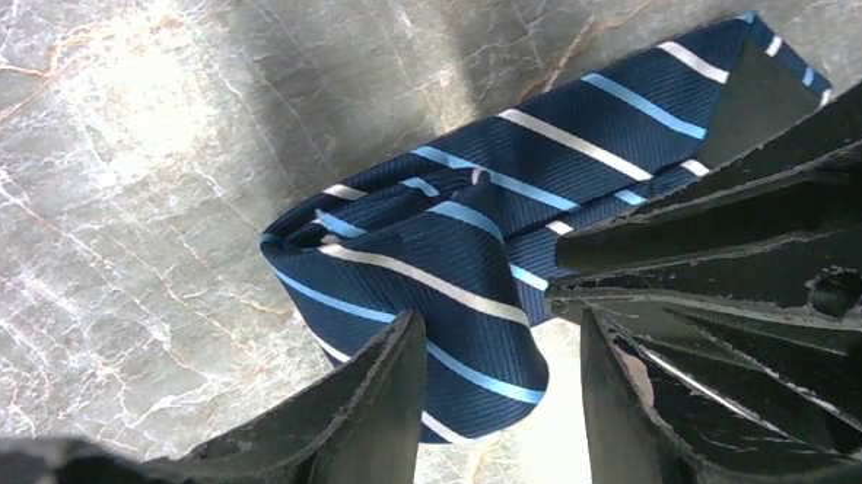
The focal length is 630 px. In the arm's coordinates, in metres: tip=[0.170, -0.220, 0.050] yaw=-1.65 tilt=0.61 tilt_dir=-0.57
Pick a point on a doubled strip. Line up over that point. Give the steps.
Doubled strip: at (514, 115)
Going straight down, the gripper lands at: (500, 323)
Gap right in the picture ≈ 0.017 m
Gap up in the picture ≈ 0.042 m
Picture right, in the arm's axes = (cos(yaw), sin(yaw)) = (cos(-1.65), sin(-1.65)) = (-0.079, -0.997)
Picture up, in the arm's axes = (-sin(yaw), cos(yaw)) = (0.997, -0.079)
Move = gap right × picture right + gap up × picture up = 0.017 × (-0.079, -0.997) + 0.042 × (0.997, -0.079) = (0.041, -0.020) m
New position = tip + move = (0.170, -0.220) + (0.041, -0.020) = (0.211, -0.240) m
Length of the move = √(0.041² + (-0.020)²) = 0.046 m
Lined up before moving (within 0.02 m)? 0.046 ≥ 0.02, so no
